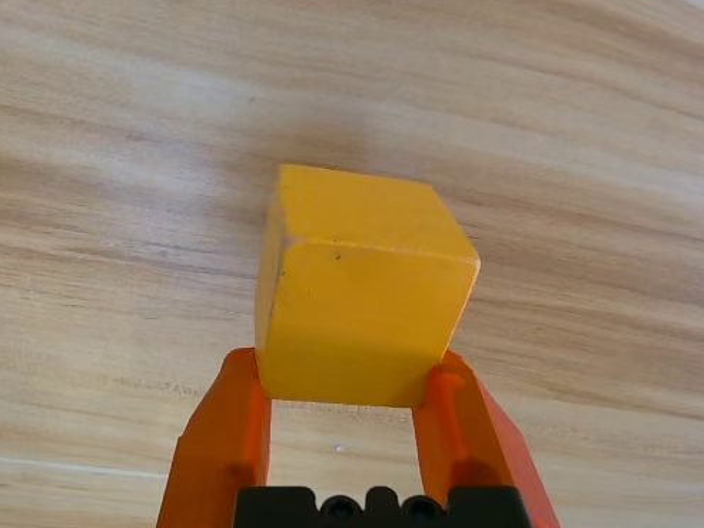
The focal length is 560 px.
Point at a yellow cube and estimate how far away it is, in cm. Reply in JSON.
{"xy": [369, 265], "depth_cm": 10.4}
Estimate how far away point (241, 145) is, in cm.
18.4
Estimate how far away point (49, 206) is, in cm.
18.7
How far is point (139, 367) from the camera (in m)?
0.218
